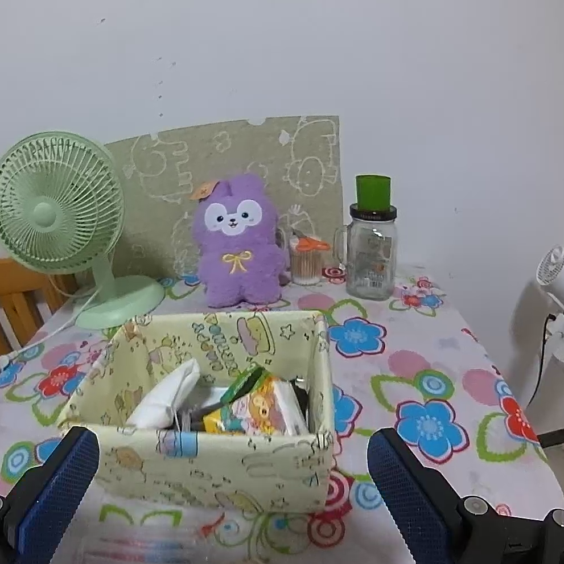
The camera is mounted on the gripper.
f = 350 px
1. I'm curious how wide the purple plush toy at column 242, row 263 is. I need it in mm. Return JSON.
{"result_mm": 119}
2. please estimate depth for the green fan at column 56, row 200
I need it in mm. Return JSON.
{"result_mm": 387}
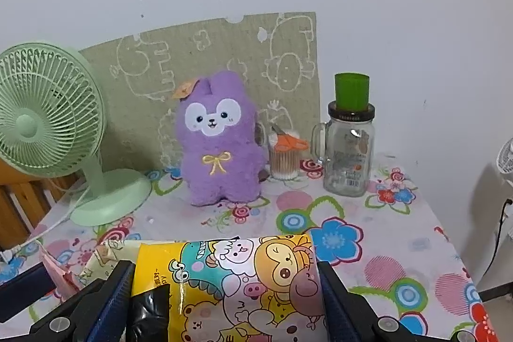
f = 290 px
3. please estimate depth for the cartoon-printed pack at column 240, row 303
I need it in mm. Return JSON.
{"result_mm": 95}
